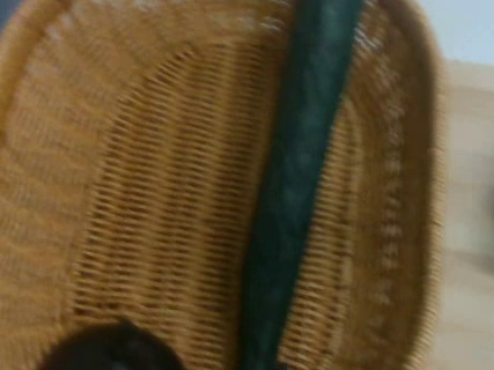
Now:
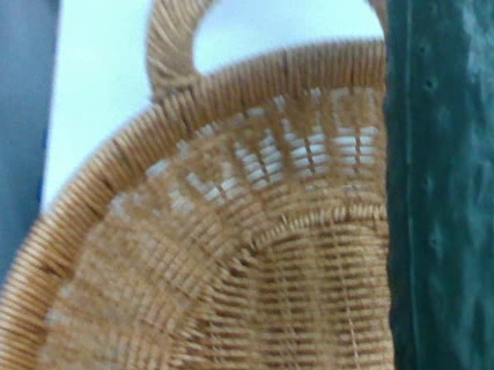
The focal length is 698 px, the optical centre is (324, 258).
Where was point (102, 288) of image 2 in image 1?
[85, 28]
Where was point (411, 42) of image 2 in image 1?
out of view
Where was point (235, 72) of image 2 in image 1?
out of view
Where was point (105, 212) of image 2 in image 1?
out of view
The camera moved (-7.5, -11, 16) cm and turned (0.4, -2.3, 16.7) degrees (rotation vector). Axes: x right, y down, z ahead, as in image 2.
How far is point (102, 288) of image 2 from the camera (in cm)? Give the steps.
Same point in image 1: (85, 28)
Lens distortion: small
Without the rotation = (85, 28) rotated by (-0.4, 2.3, -16.7) degrees = (62, 110)
Shift in y = 110 - 288 = -178 px
Pixels from centre = 110 - 258 = -148 px
Depth = (focal length * move down - pixels from centre * move ahead) / shift = (698 * (-11) - (-148) * 16) / (-178) = (-7678 - (-2368)) / (-178) = -5310 / (-178) = 29.8 cm
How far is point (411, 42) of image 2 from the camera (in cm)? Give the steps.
Same point in image 1: out of view, so can't triangulate
Estimated depth ~ 12.6 cm
